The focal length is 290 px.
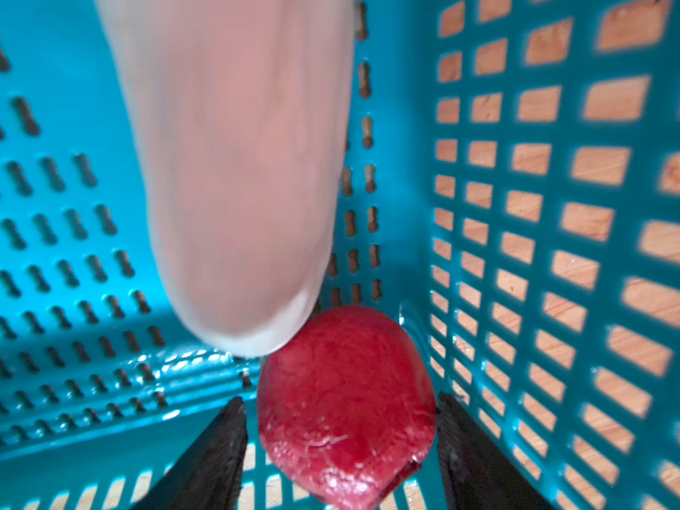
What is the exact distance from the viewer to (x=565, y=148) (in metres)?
0.058

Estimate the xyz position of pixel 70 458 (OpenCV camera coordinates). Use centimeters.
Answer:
(-11.2, 7.9, 12.2)

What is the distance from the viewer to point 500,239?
3.13 inches

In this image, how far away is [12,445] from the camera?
0.121 meters

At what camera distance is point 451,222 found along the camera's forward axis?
100mm

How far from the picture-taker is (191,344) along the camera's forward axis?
11.9cm

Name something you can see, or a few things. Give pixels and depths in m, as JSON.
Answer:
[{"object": "strawberry", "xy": [348, 423], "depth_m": 0.079}]

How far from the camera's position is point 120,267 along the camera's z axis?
0.335 ft

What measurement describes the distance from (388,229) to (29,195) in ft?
0.386

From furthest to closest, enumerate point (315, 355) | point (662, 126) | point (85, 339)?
point (85, 339), point (315, 355), point (662, 126)

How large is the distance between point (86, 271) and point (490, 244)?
133mm

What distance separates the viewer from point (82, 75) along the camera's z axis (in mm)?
79

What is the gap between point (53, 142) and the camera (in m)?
0.084

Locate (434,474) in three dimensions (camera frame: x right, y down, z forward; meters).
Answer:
(0.035, 0.075, 0.107)

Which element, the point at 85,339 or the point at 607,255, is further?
the point at 85,339

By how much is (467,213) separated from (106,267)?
12.3 cm

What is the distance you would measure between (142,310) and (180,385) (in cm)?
3.7

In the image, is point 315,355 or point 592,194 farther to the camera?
point 315,355
